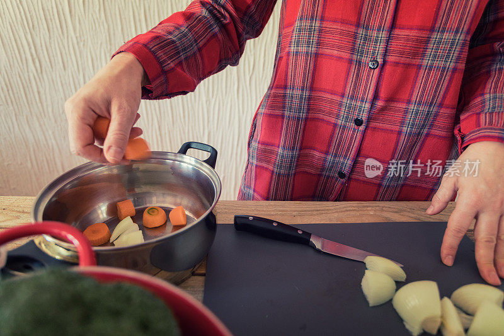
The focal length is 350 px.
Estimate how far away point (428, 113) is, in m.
0.557
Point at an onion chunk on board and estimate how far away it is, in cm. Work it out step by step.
Position in the image: (377, 287)
Edge pixels: (365, 270), (387, 301)
Size in pixels = √((387 − 365)² + (301 − 270)²) = 38 px
Physical size ≈ 4.1 cm
Depth = focal length × physical size ÷ size in pixels = 350 × 4.1 ÷ 38 = 37.8 cm
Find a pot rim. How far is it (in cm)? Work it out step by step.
Position in the image: (94, 166)
Edge pixels: (30, 212), (219, 179)
Size in pixels = √((219 − 30)² + (212 − 179)²) = 192 px
Physical size ≈ 23.9 cm
Depth = focal length × physical size ÷ size in pixels = 350 × 23.9 ÷ 192 = 43.6 cm
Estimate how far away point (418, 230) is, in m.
0.496
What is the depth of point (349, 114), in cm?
56.9
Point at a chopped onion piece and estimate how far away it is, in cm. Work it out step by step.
Position in the image: (419, 306)
Edge pixels: (411, 282), (429, 333)
Size in pixels = √((429 − 411)² + (333 − 282)²) = 54 px
Physical size ≈ 5.6 cm
Depth = focal length × physical size ÷ size in pixels = 350 × 5.6 ÷ 54 = 36.3 cm
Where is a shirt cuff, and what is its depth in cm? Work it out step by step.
Position in the image: (149, 69)
Edge pixels: (131, 41), (164, 98)
Size in pixels = √((164 − 131)² + (98 − 41)²) = 66 px
Physical size ≈ 8.3 cm
Depth = focal length × physical size ÷ size in pixels = 350 × 8.3 ÷ 66 = 44.0 cm
